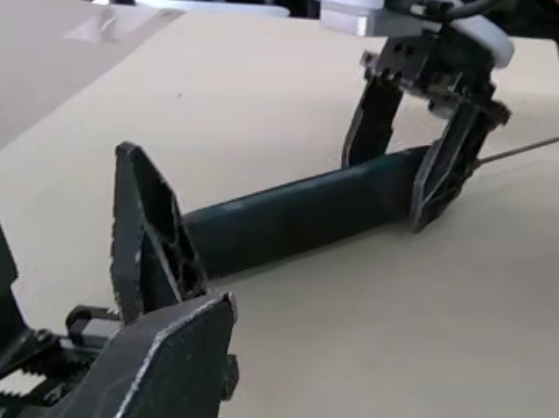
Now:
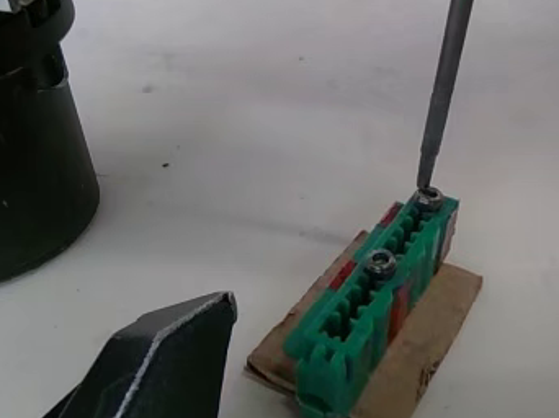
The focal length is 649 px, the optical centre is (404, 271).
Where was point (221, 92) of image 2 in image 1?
[272, 384]
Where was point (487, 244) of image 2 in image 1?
out of view
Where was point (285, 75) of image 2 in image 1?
[313, 366]
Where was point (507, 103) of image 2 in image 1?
[456, 387]
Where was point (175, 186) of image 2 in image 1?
out of view
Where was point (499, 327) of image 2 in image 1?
out of view
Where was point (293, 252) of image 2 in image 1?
out of view
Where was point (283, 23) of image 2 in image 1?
[312, 313]
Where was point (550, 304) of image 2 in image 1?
out of view
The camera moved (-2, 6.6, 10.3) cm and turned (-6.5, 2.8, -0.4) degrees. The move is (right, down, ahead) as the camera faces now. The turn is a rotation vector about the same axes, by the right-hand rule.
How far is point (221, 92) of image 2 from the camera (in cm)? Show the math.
Same point in image 1: (272, 384)
Lens distortion: small
With the camera's turn undone = (272, 384) rotated by (6.5, -2.8, 0.4) degrees = (240, 309)
Parallax in y = 309 − 92 = 217 px
Pixels from centre = 309 − 271 = 38 px
Depth = (focal length × move down − pixels from centre × move ahead) / parallax = (649 × 6.6 − 38 × 10.3) / 217 = (4283.4 − 391.4) / 217 = 3892 / 217 = 17.9 cm
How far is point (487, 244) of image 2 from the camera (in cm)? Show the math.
Same point in image 1: out of view, so can't triangulate
Depth by eye ≈ 13.8 cm
